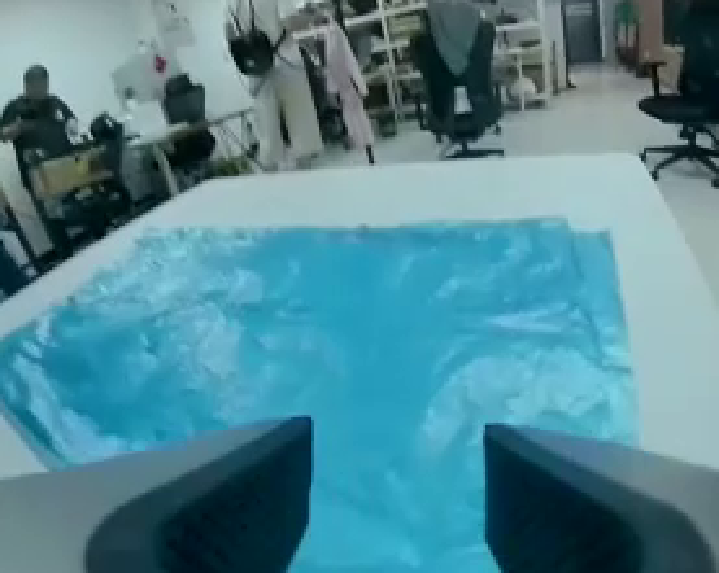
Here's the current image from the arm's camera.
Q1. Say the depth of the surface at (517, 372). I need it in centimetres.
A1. approximately 20.7 cm

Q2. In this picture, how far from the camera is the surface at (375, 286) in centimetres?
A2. approximately 31.7 cm

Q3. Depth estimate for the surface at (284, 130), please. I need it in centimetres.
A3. approximately 257.4 cm

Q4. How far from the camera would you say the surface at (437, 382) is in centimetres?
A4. approximately 21.9 cm

